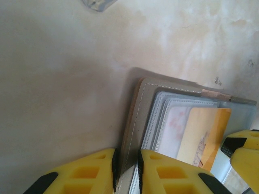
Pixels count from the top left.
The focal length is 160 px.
(1) Between the spot at (152,174) and the flat grey folding card holder at (141,105), which is nearer the lens? Reply in plain English.
Solution: Of the two, the flat grey folding card holder at (141,105) and the spot at (152,174), the one nearest the camera is the spot at (152,174).
(2) Please tell me the depth of the spot at (61,112) as seen from the camera. Reply in plain English.
Solution: The spot at (61,112) appears at a camera distance of 71 millimeters.
(3) Give the depth of the spot at (252,179) relative to the camera. Reply in plain English.
Solution: Seen from the camera, the spot at (252,179) lies at a depth of 108 millimeters.
(4) When you look at this picture and think about how far things are from the camera, which would you say is nearer, the spot at (50,66) or the spot at (246,139)? Reply in plain English.
Solution: Of the spot at (50,66) and the spot at (246,139), nearest the camera position is the spot at (50,66).
(5) How far is the spot at (178,169) from me, looking through this camera? Reply in plain English.
Solution: The camera is separated from the spot at (178,169) by 69 millimeters.
